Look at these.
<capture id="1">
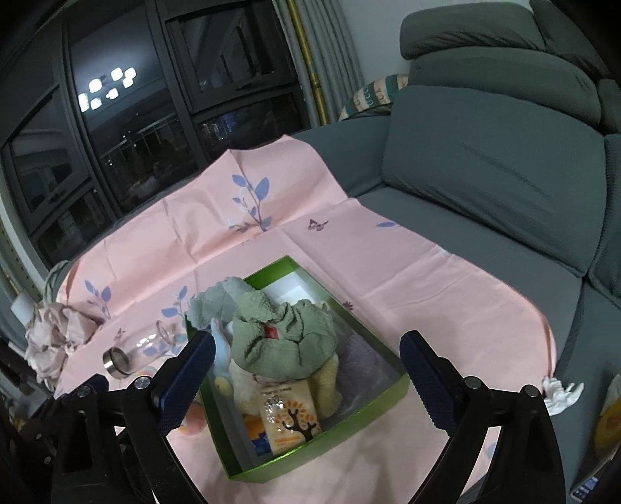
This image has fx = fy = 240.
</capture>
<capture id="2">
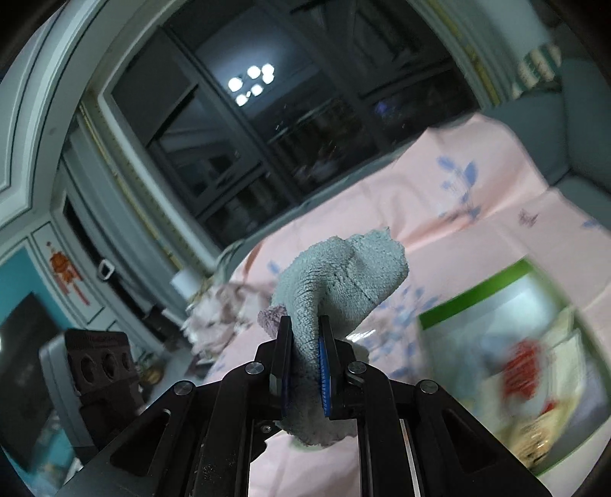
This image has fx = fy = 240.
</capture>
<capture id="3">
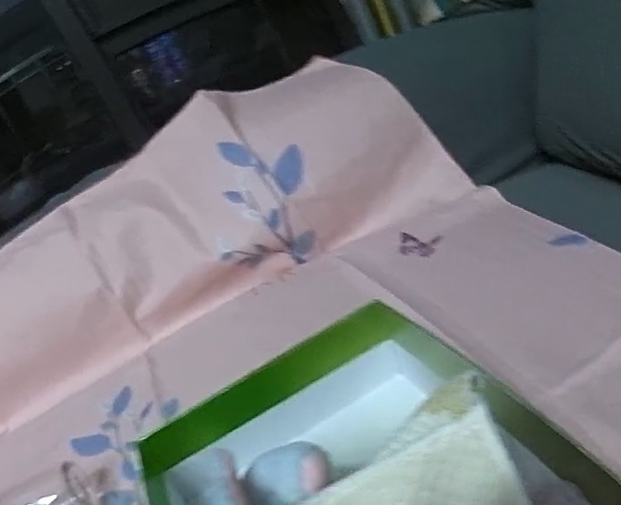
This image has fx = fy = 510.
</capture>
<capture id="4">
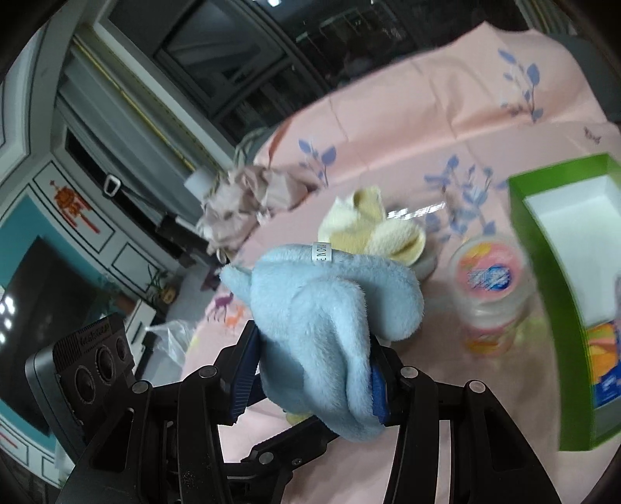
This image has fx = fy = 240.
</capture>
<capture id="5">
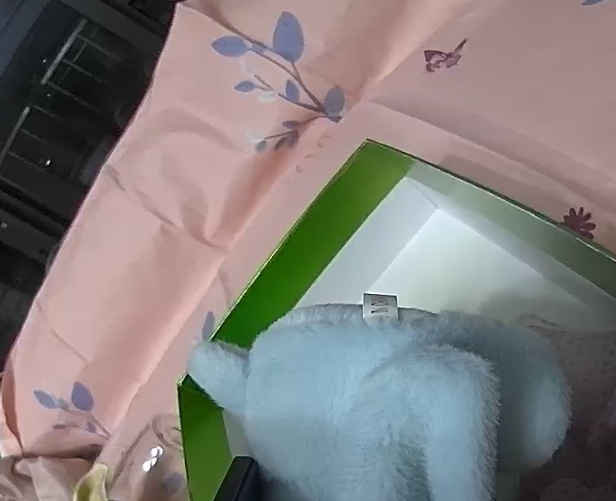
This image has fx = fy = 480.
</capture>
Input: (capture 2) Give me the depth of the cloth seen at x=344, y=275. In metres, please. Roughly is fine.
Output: It's roughly 0.13 m from the lens.
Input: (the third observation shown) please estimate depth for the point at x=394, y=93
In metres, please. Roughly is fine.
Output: The camera is 0.65 m from the point at x=394, y=93.
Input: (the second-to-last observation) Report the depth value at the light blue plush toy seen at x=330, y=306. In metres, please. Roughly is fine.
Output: 0.09 m or so.
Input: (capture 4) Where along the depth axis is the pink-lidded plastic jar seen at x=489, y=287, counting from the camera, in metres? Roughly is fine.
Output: 0.11 m.
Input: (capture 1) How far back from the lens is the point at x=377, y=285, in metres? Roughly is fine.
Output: 0.37 m.
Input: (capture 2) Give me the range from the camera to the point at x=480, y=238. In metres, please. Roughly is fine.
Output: Somewhere near 0.39 m.
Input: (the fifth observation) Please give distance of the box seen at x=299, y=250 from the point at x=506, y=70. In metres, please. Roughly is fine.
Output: Around 0.22 m, point to point.
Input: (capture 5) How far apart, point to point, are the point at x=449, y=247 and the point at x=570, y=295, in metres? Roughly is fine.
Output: 0.09 m or so.
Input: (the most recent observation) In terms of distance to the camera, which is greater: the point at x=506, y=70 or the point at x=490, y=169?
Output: Looks like the point at x=506, y=70.
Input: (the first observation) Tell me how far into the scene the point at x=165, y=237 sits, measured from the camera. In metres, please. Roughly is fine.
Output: Close to 0.57 m.
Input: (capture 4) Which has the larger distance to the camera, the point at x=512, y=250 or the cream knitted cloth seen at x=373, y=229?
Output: I'd go with the cream knitted cloth seen at x=373, y=229.
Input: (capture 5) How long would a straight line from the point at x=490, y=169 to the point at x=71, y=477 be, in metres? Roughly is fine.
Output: approx 0.69 m
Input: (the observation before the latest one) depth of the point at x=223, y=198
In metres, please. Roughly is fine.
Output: Looks like 0.62 m.
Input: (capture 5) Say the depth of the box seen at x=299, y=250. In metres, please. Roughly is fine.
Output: I'd estimate 0.28 m.
